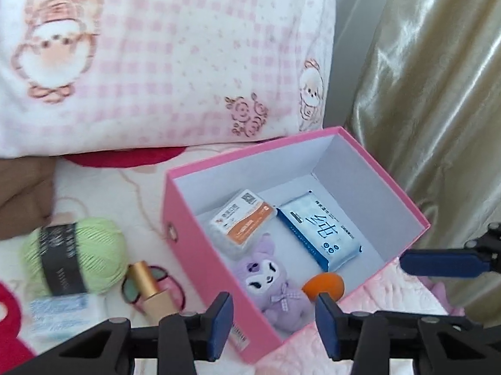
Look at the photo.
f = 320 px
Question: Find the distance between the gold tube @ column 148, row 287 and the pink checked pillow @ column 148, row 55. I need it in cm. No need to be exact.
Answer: 29 centimeters

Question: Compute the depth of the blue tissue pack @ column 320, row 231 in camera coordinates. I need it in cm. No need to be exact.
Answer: 45 centimeters

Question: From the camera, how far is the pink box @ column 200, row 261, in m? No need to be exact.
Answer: 0.31 meters

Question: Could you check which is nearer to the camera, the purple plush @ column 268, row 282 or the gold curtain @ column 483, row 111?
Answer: the purple plush

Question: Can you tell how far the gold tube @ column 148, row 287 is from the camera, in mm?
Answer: 329 millimeters

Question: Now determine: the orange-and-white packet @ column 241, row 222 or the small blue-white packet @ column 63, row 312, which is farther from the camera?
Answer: the orange-and-white packet

